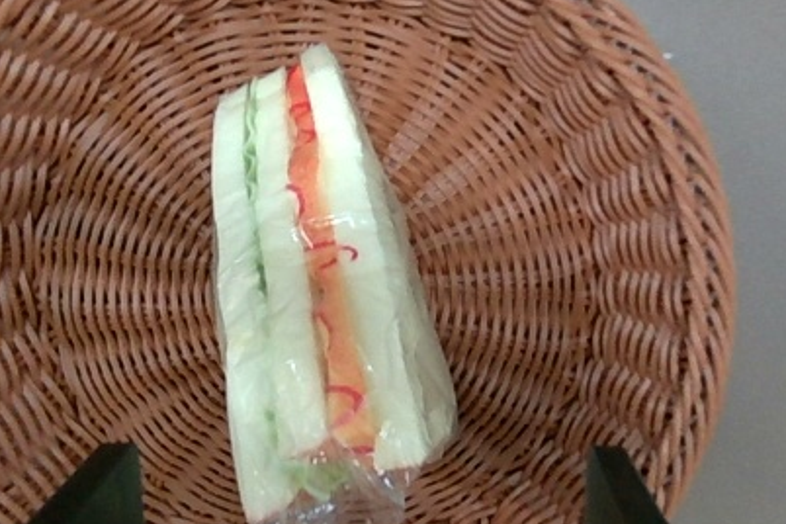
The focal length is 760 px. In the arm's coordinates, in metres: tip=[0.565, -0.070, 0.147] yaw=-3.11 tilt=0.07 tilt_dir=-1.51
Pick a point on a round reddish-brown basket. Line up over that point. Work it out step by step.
Round reddish-brown basket: pixel (40, 255)
Spot straight below the gripper: (376, 414)
Gap right in the picture ~ -0.137 m
Gap up in the picture ~ 0.025 m
Picture right, in the arm's axes = (cos(yaw), sin(yaw)) = (cos(-3.11), sin(-3.11)) = (-1.000, -0.032)
Picture up, in the arm's axes = (-sin(yaw), cos(yaw)) = (0.032, -1.000)
Move = gap right * picture right + gap up * picture up = -0.137 * (-1.000, -0.032) + 0.025 * (0.032, -1.000) = (0.138, -0.021) m
Goal = tip + move = (0.565, -0.070) + (0.138, -0.021) = (0.703, -0.091) m
Length of the move = sqrt(0.138**2 + (-0.021)**2) = 0.140 m
Lined up before the move (within 0.02 m)? 0.140 >= 0.02, so no
